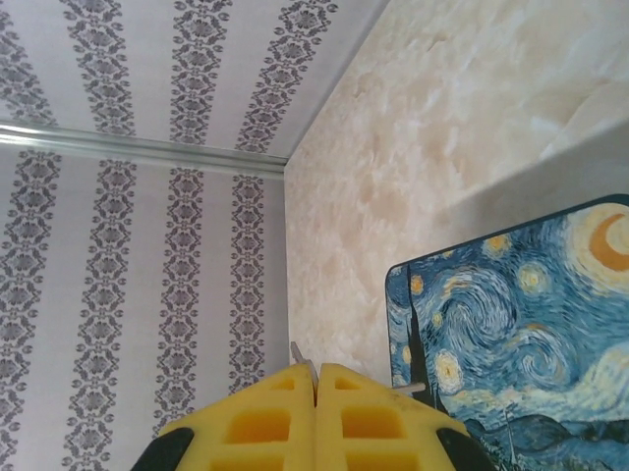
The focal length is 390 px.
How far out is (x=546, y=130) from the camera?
0.25 m

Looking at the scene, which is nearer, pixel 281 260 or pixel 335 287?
pixel 335 287

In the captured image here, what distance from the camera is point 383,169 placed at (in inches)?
17.40

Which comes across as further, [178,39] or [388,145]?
[178,39]

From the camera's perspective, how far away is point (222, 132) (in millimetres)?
778

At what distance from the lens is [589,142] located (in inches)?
8.70

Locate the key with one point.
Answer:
(301, 356)

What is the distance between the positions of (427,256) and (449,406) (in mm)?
86

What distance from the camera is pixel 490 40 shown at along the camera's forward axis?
29.7 cm

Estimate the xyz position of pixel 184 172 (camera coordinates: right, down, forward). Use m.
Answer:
(-0.279, -0.145, 0.826)

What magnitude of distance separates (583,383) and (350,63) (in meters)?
0.52

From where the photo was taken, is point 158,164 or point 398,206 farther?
point 158,164

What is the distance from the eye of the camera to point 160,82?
2.067ft

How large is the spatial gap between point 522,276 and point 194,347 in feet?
2.24

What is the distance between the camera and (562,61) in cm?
24.0

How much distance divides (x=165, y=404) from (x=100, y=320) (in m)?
0.19

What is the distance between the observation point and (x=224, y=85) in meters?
0.65

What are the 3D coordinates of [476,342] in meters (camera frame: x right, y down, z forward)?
(0.082, 0.052, 0.195)
